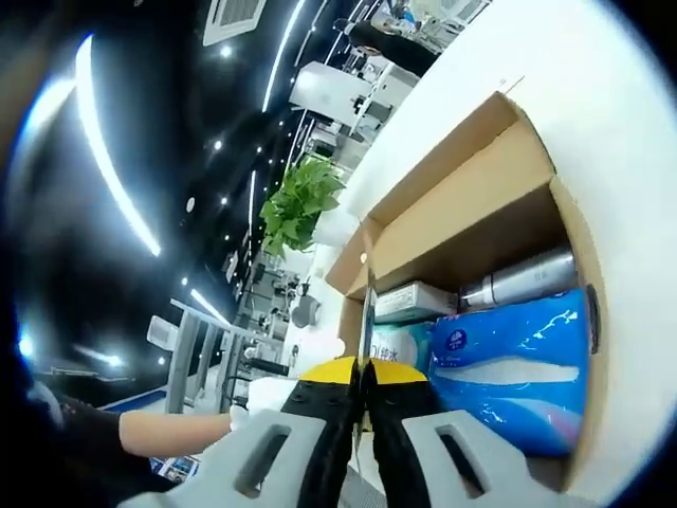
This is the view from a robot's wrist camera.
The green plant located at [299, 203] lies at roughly 26.4 in from the camera.
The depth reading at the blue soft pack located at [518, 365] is 3.8 in.
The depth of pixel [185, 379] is 67.6 in.
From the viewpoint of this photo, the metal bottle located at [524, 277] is 5.4 in away.
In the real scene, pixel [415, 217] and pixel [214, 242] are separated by 168.6 in, point to point.
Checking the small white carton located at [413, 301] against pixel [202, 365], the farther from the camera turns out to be pixel [202, 365].
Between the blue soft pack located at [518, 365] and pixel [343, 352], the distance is 10.0 in.
